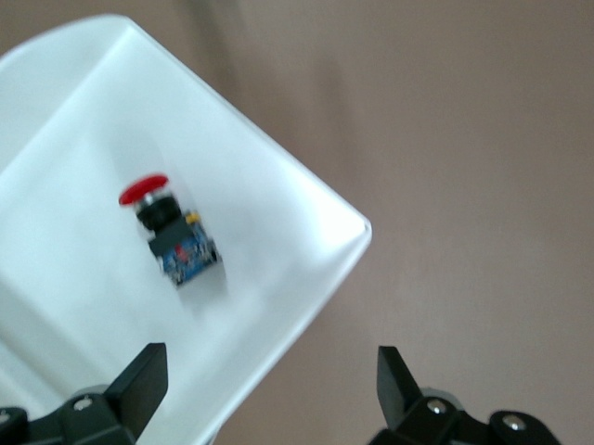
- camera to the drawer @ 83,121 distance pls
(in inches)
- 11.2 inches, roughly.
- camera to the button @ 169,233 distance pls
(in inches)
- 10.0 inches, roughly.
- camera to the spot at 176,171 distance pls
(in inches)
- 11.1 inches, roughly.
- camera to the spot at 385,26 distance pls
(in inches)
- 16.1 inches, roughly.
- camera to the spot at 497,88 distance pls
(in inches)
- 15.8 inches, roughly.
